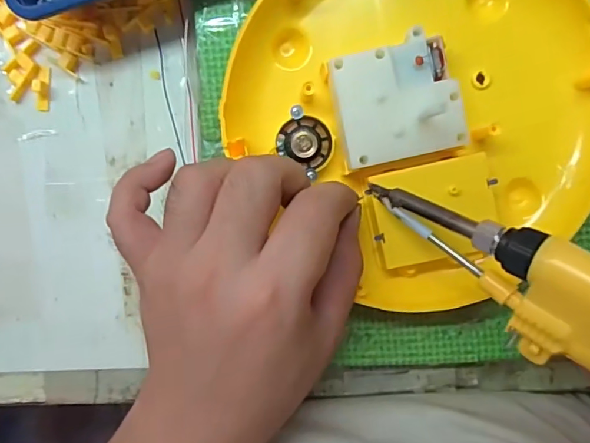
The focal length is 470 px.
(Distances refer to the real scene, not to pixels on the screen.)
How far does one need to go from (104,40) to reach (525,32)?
223mm

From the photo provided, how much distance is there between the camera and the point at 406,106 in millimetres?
222

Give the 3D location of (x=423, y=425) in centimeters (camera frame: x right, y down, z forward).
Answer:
(6.6, 10.7, 25.2)

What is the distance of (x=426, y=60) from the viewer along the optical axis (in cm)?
22.4

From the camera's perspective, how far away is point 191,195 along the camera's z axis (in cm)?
18.4

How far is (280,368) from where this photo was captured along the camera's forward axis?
0.615 ft

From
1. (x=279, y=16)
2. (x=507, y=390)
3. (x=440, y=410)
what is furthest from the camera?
(x=507, y=390)

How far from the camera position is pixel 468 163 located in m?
0.235

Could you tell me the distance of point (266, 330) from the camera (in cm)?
17.6

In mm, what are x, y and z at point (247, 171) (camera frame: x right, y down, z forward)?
(-20, -20, 184)

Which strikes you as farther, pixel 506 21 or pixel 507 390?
pixel 507 390

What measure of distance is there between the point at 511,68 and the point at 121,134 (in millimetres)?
214

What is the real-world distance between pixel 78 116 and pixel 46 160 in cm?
3.2

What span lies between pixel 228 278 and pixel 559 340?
0.123 metres

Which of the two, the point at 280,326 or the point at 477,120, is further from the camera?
the point at 477,120

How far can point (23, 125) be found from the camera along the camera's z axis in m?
0.261

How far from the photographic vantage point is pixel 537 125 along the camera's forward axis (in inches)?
9.78

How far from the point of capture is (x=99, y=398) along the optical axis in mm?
276

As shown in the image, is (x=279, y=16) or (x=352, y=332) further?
(x=352, y=332)

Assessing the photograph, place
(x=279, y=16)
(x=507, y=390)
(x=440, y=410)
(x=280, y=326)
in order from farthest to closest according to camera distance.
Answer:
(x=507, y=390)
(x=440, y=410)
(x=279, y=16)
(x=280, y=326)

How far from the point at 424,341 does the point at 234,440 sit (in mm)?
123

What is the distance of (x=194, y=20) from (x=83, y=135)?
9.2cm

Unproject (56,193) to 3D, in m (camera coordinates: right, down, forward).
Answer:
(-0.142, -0.017, 0.265)
